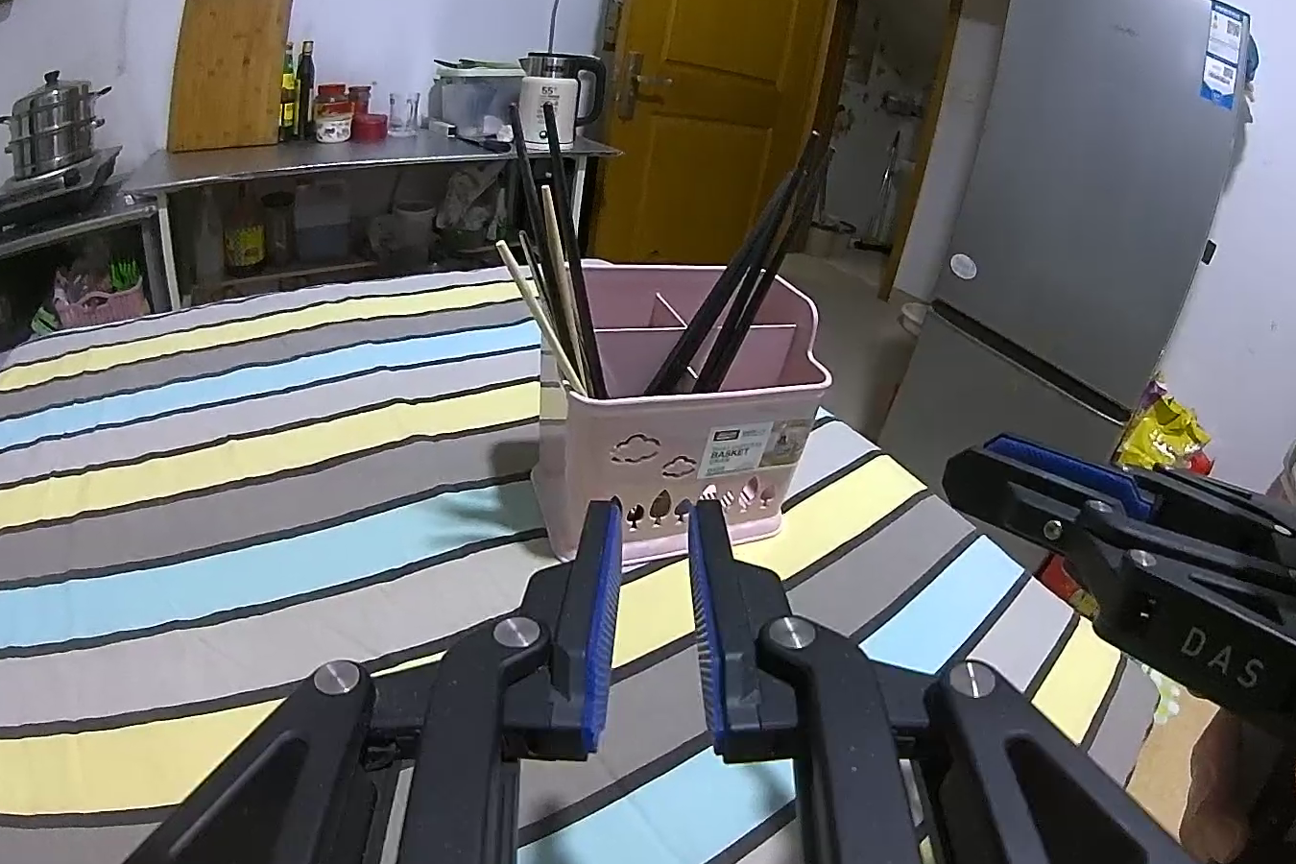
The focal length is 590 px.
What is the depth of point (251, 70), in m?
1.077
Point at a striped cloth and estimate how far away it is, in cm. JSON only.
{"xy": [184, 510], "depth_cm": 27.0}
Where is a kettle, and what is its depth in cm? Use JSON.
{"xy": [552, 77], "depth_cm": 126.3}
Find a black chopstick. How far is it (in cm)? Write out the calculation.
Pixel: (803, 185)
Endpoints: (709, 392), (816, 164)
Span in pixels = √((816 - 709)² + (392 - 164)²) = 252 px
Actual span ≈ 12.4 cm
Distance = focal length · actual span / span in pixels = 590 · 12.4 / 252 = 29.0 cm
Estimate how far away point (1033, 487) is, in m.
0.130
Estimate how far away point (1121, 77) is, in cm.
69.1
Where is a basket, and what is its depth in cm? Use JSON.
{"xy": [654, 454], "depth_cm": 29.3}
